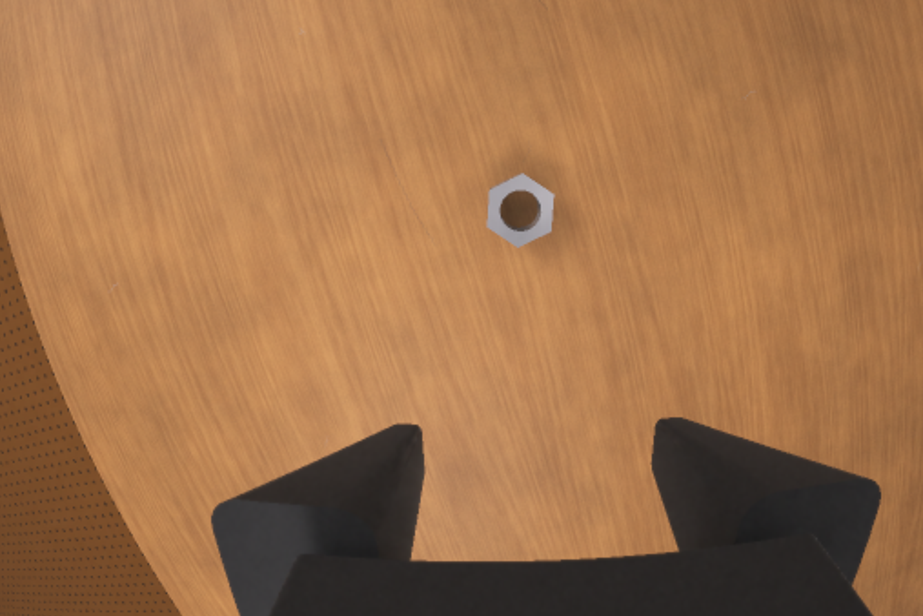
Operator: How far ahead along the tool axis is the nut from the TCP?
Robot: Still 8.9 centimeters.
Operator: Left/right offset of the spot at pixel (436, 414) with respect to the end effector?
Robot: 4.0 centimeters to the left, roughly.
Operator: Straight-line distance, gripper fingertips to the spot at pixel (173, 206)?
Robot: roughly 19.9 centimeters
